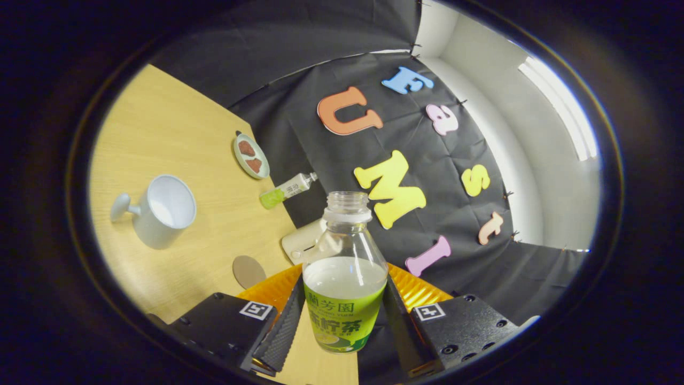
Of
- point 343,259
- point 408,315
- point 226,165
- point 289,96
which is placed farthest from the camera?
point 289,96

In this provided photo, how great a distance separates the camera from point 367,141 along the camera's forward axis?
2.539ft

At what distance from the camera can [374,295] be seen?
0.316 feet

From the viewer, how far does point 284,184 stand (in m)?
0.539

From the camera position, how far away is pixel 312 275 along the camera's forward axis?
4.02 inches

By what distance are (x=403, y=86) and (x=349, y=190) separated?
0.776 meters

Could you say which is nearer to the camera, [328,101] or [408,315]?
[408,315]

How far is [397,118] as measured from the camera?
2.555 ft

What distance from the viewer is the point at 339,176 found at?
0.769m

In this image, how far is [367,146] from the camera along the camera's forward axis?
0.775m

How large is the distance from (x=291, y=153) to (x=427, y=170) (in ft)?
2.182

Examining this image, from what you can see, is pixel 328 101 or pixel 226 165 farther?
pixel 328 101

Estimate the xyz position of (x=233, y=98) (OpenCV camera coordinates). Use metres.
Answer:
(-0.632, -0.627, 0.640)

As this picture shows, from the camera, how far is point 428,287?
0.091 m

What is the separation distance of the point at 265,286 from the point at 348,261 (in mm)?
62

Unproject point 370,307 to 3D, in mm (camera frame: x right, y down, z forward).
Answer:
(17, 91, 96)
